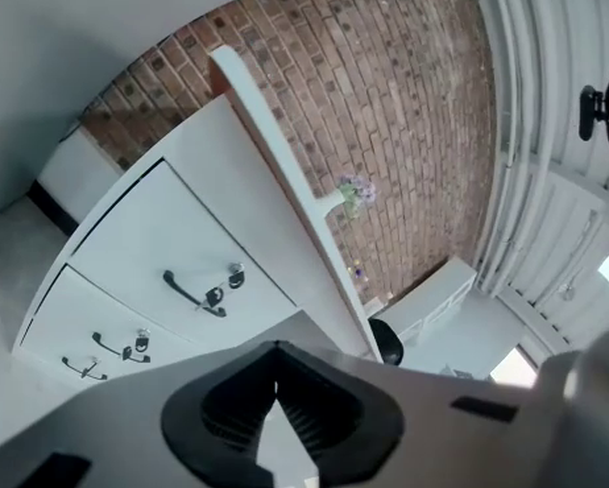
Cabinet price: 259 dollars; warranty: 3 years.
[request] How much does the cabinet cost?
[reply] The cabinet costs 259 dollars.
[request] Compute the depth of the point at (x=414, y=340) in camera coordinates. Use cm.
[reply] 205.9 centimeters.
[request] How far from the camera would you say the point at (x=336, y=183) is? Use cm.
[reply] 87.4 centimeters.
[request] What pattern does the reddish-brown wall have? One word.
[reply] Brick
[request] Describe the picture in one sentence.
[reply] A tilted wide-angle view shows a white cabinet with black-handled, lockable drawers, a vase of flowers on top and a brick wall behind, with a dark gripper in the foreground.
[request] what is distance between the point at (x=454, y=307) and the point at (x=336, y=183)
Use cm.
[reply] 197.6 centimeters.
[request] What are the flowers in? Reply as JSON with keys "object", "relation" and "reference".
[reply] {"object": "flowers", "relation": "in", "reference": "white vase"}
